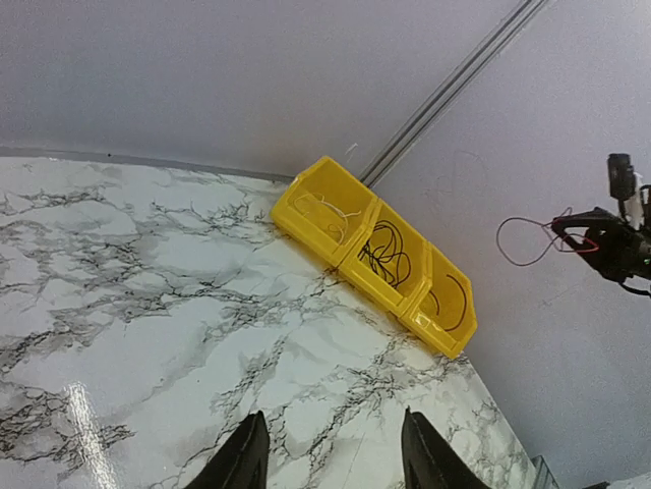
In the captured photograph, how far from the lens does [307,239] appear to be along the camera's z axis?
0.467 meters

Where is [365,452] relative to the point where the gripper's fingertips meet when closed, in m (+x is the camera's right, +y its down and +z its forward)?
(0.036, 0.165, 0.234)

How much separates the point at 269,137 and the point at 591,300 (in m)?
0.631

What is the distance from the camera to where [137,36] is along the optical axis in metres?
0.285

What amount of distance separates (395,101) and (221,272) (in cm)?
46.6

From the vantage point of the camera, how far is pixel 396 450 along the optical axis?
0.352 meters

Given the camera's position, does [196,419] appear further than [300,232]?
No

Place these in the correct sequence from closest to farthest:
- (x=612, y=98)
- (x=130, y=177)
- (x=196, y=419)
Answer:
1. (x=196, y=419)
2. (x=130, y=177)
3. (x=612, y=98)

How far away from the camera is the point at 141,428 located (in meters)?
0.216

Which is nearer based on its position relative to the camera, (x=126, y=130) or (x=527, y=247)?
(x=126, y=130)

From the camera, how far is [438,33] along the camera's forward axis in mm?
506

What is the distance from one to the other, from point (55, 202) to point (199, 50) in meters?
0.241

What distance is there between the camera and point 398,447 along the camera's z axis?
357mm

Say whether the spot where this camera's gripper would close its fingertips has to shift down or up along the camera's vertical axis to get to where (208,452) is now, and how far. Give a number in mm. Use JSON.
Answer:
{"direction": "down", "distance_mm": 112}

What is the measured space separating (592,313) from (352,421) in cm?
47.3

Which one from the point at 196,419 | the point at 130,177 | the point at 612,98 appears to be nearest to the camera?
the point at 196,419

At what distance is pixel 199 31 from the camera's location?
1.060 ft

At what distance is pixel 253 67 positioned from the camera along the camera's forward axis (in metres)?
0.407

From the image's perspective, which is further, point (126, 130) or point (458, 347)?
point (458, 347)

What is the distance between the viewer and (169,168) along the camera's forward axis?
430 millimetres

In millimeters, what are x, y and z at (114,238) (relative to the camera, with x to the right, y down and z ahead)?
(-226, -13, 308)

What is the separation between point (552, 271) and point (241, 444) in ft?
2.071

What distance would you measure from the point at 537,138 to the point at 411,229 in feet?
1.007

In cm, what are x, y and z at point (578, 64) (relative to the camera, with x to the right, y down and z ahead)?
(46.9, -35.4, 47.1)

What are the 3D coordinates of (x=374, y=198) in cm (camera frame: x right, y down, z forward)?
(7.4, -9.1, 58.2)

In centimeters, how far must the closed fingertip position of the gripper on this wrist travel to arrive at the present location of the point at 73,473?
22.0

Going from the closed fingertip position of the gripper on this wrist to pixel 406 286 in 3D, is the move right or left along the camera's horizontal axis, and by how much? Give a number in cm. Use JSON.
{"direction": "right", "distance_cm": 11.6}
